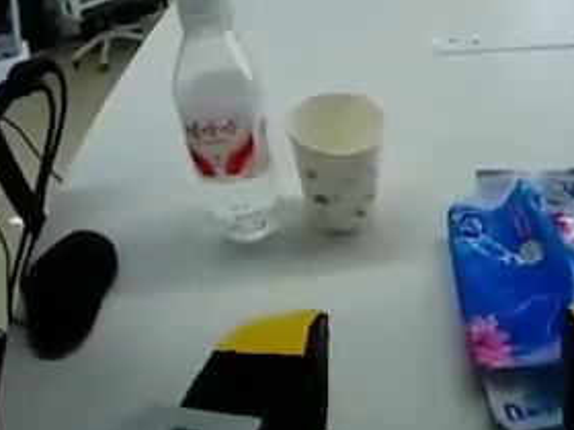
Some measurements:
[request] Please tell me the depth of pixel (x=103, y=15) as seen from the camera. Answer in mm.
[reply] 2655 millimeters
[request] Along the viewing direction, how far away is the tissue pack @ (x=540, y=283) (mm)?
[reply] 217 millimeters
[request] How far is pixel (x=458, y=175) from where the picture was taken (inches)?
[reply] 13.2 inches
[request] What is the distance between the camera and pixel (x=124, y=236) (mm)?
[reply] 339 millimeters
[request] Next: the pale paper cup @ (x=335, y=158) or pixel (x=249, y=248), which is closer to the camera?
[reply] The pale paper cup @ (x=335, y=158)
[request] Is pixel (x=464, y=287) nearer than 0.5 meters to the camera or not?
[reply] Yep
